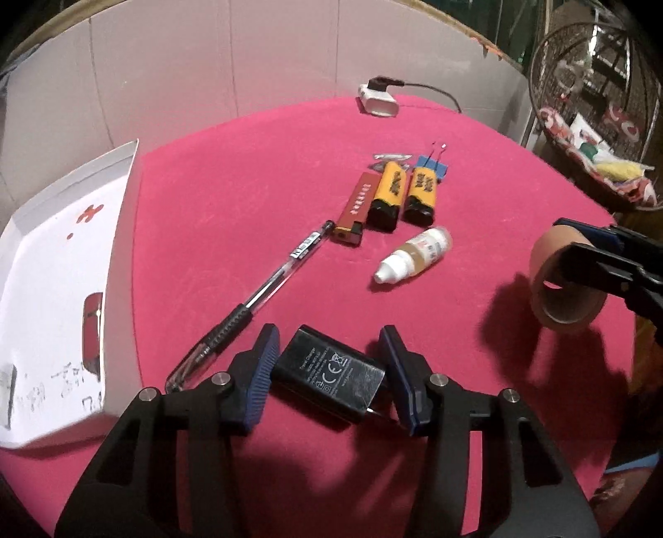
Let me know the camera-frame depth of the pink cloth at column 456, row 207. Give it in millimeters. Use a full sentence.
Looking through the camera, the pink cloth at column 456, row 207 is about 202mm away.
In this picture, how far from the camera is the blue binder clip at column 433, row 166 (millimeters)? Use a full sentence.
Measured from the camera, the blue binder clip at column 433, row 166 is 228mm away.
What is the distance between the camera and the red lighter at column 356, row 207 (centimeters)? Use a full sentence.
The red lighter at column 356, row 207 has a depth from the camera of 17.7cm.
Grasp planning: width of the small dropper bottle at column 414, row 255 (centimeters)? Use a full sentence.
The span of the small dropper bottle at column 414, row 255 from edge to edge is 2.0cm.
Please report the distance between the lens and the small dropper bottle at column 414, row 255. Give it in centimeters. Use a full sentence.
Along the camera's viewing axis, the small dropper bottle at column 414, row 255 is 14.4cm out.
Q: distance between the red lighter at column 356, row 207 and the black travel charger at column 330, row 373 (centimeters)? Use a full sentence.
A straight line from the red lighter at column 356, row 207 to the black travel charger at column 330, row 373 would be 12.0cm long.
